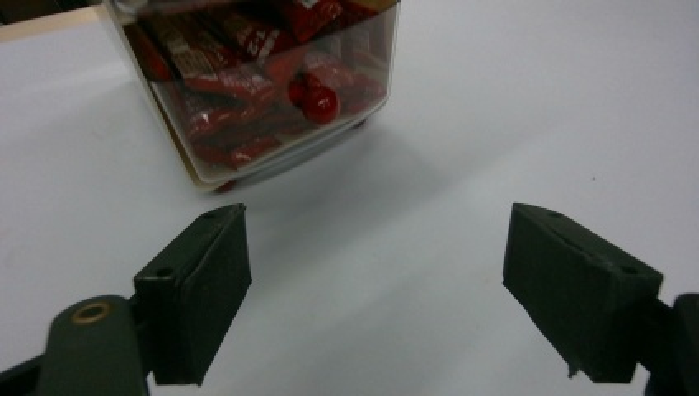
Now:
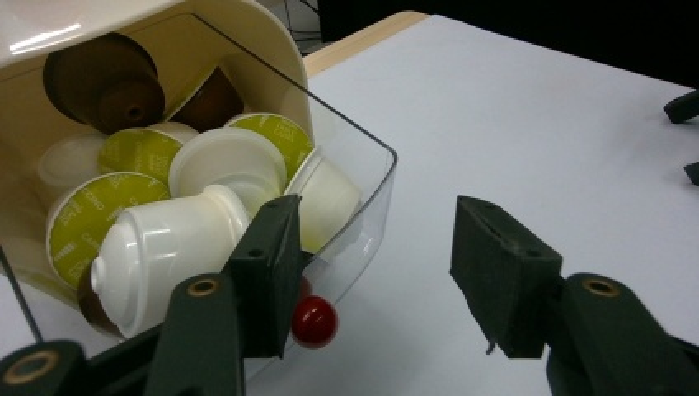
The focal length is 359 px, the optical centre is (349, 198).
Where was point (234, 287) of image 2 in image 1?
on the gripper
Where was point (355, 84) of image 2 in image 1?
out of view
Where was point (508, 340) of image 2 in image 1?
on the gripper
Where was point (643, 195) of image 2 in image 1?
out of view
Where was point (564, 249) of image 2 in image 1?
[657, 140]
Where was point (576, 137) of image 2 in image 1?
[678, 42]
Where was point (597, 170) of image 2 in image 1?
out of view
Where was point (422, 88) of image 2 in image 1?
out of view
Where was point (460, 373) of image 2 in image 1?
hidden
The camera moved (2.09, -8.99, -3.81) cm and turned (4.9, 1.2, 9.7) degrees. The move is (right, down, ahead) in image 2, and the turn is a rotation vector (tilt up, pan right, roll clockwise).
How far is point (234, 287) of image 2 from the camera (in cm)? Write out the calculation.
In image 1: it moves with the camera, so can't triangulate
Depth ≈ 6.9 cm
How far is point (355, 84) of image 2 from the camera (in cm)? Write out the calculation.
In image 1: out of view, so can't triangulate
Depth ≈ 46.5 cm
